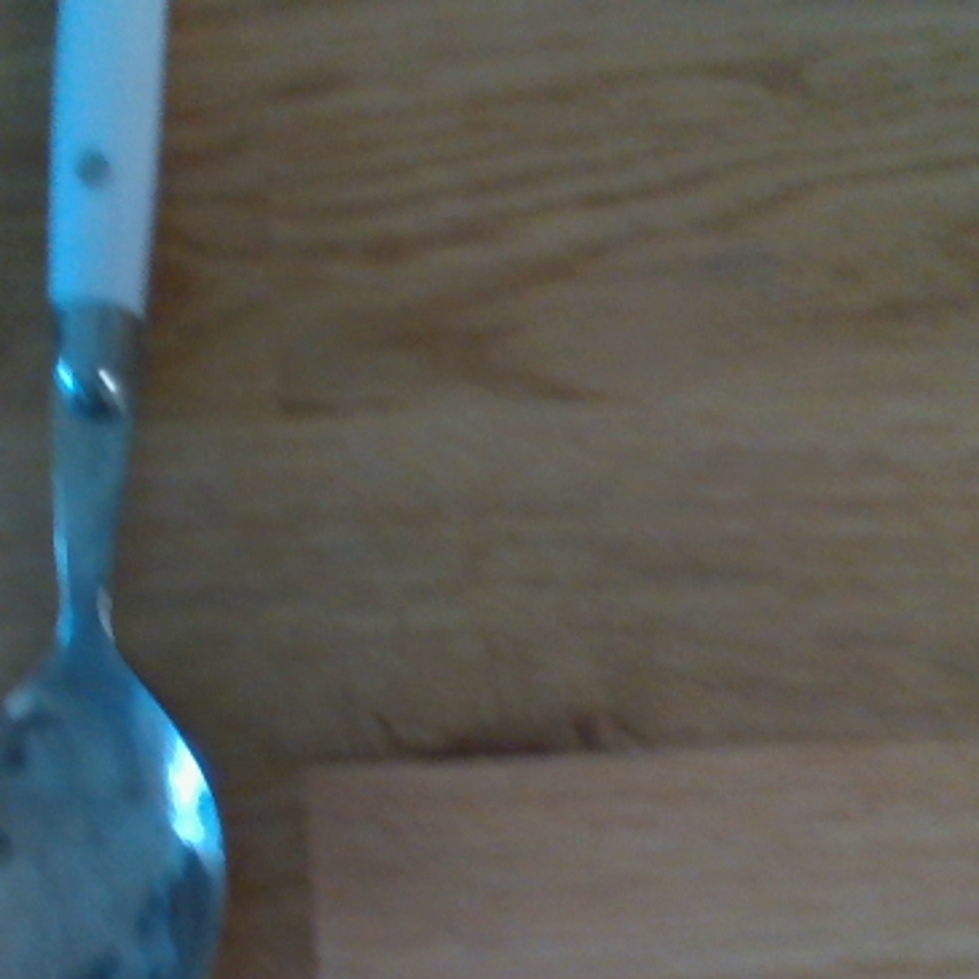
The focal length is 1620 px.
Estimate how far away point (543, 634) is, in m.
0.24
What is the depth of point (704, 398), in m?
0.24
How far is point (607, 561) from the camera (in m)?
0.24
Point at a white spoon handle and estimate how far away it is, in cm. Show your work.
Location: (105, 111)
Endpoints: (51, 139), (158, 145)
Span in the image = sqrt((158 - 51)**2 + (145 - 139)**2) = 107 px
Real span ~ 1.6 cm
Depth = focal length * real span / span in the image = 1620 * 1.6 / 107 = 24.2 cm
